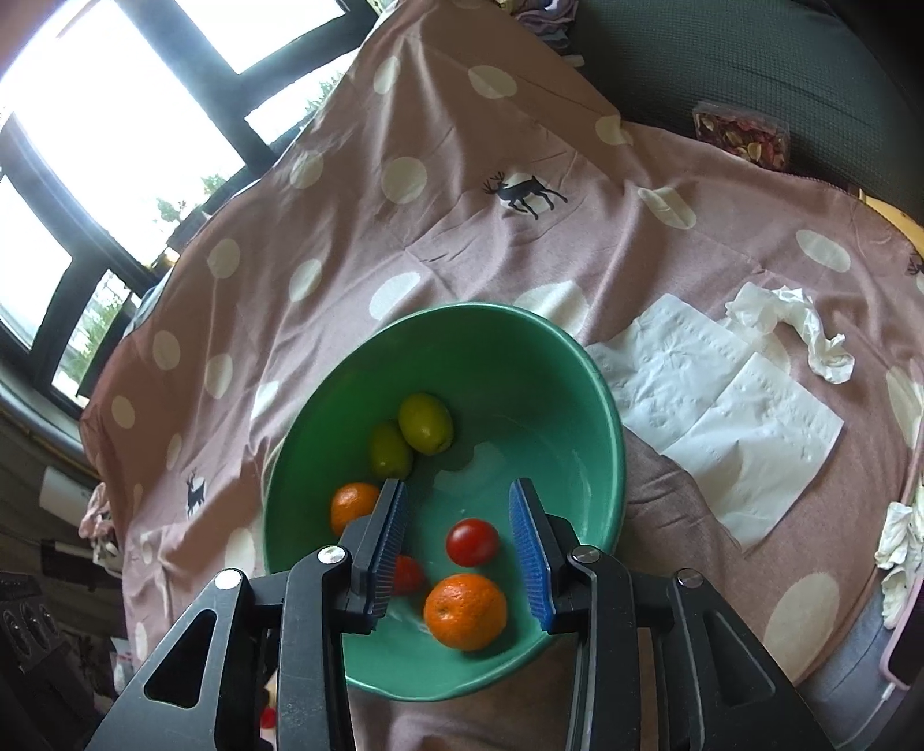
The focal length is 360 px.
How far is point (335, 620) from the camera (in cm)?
6.2
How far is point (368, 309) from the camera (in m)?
0.38
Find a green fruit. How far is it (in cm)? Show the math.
Location: (425, 420)
Endpoints: (411, 394), (440, 452)
Span in the image = sqrt((440 - 411)^2 + (452 - 394)^2) = 65 px
True span ≈ 4.4 cm
Depth = focal length * true span / span in the image = 360 * 4.4 / 65 = 24.4 cm
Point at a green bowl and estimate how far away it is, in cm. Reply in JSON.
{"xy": [531, 405], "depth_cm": 21.3}
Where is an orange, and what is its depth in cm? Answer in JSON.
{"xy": [466, 608], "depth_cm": 14.8}
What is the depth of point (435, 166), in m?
0.40
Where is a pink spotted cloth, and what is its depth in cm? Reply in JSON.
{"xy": [373, 222], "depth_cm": 43.7}
